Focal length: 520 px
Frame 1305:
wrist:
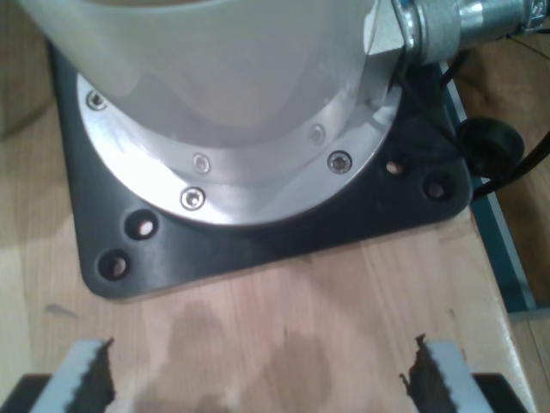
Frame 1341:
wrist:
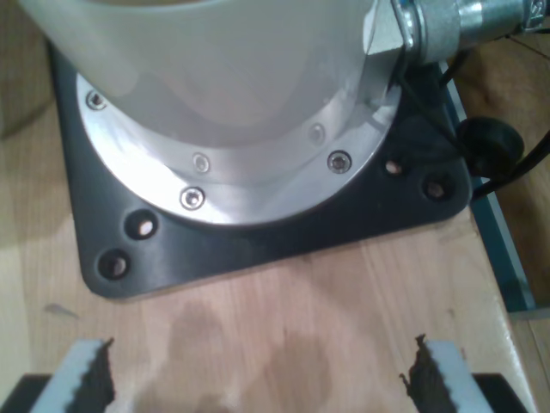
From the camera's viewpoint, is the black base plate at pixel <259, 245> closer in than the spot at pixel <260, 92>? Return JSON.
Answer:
{"answer": false}
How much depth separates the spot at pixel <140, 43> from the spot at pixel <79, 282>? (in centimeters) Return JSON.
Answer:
{"answer_cm": 9.8}
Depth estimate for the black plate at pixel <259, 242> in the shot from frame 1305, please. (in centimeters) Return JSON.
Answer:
{"answer_cm": 19.4}
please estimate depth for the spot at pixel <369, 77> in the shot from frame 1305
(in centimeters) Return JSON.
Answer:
{"answer_cm": 17.3}
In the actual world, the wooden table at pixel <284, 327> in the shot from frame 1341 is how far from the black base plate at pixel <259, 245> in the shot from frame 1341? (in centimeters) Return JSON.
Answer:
{"answer_cm": 3.1}
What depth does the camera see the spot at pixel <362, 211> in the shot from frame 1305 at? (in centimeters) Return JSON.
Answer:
{"answer_cm": 19.4}
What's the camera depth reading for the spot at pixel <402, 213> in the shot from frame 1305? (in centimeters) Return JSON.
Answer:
{"answer_cm": 19.3}
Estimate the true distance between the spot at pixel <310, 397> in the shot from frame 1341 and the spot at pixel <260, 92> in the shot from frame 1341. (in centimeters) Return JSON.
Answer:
{"answer_cm": 11.1}
